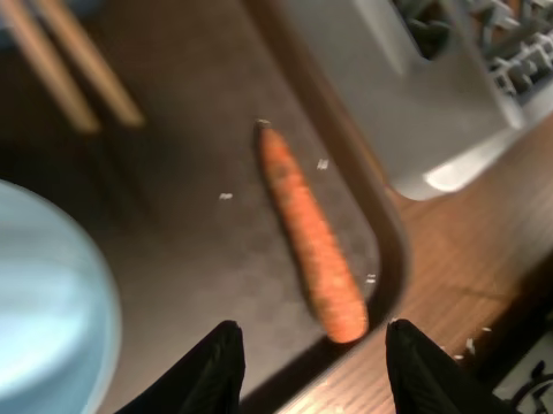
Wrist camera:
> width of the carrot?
2.2cm
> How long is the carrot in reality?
12.8cm
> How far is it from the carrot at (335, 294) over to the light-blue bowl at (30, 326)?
14.6cm
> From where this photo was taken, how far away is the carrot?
20.1cm
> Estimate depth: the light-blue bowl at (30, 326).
17.0cm
